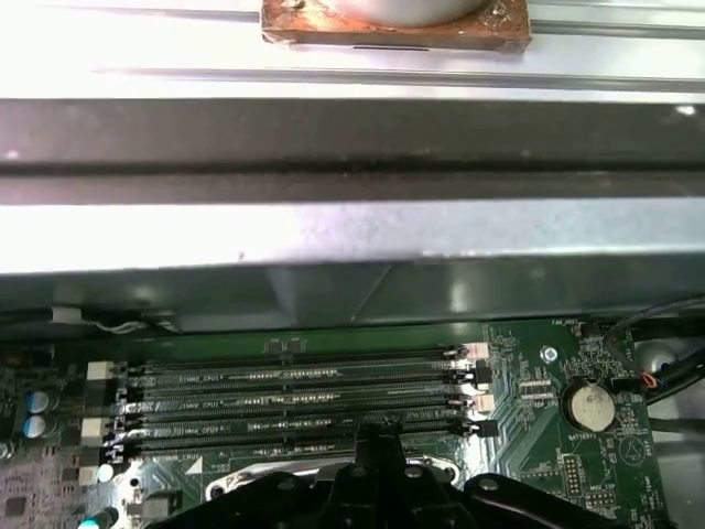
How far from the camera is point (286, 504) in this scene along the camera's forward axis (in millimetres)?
99

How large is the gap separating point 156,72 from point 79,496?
0.671ft

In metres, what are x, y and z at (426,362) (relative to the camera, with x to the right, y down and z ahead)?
(0.033, 0.040, 0.192)

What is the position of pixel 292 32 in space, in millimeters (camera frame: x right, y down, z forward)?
(-33, -132, 241)

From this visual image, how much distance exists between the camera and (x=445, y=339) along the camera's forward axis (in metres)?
0.196

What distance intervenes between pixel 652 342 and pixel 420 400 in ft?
0.435

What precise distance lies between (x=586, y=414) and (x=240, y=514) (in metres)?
0.160

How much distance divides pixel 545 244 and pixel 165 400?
0.172 metres

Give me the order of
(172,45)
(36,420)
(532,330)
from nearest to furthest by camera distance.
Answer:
(36,420) < (532,330) < (172,45)

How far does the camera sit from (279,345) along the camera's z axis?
18.9 cm

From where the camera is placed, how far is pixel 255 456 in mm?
178

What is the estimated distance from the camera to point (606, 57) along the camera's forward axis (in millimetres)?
262

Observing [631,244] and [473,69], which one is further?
[473,69]

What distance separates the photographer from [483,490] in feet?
0.343

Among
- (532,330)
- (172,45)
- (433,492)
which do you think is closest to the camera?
(433,492)

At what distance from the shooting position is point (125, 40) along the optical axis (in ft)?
0.772

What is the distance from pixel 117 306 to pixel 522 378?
0.550 feet

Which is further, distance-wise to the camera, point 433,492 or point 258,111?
point 433,492

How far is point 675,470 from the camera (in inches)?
8.22

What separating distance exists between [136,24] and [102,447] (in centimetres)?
21.9

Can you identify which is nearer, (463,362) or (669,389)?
(463,362)

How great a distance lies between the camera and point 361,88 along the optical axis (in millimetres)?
243

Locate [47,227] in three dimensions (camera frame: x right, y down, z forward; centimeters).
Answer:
(-3.0, -0.4, 4.3)
